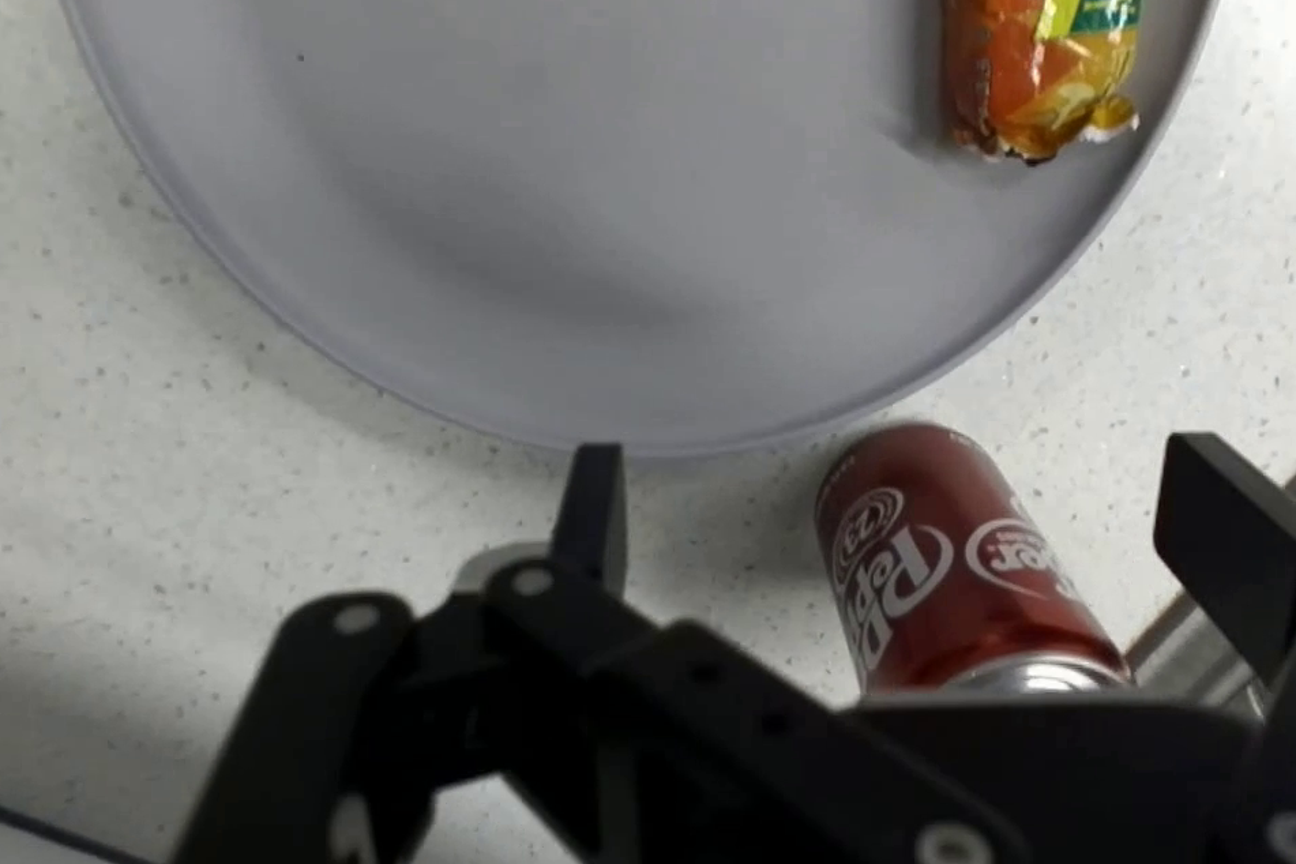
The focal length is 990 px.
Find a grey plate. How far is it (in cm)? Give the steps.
Position in the image: (529, 120)
Endpoints: (149, 171), (1135, 171)
Apparent span = 1135 - 149 = 986 px
Physical span ≈ 24.2 cm
Distance = focal length * physical span / apparent span = 990 * 24.2 / 986 = 24.3 cm
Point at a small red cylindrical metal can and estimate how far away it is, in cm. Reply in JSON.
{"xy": [965, 613], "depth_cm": 21.0}
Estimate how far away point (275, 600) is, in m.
0.302
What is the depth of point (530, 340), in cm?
27.1
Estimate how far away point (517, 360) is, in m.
0.272
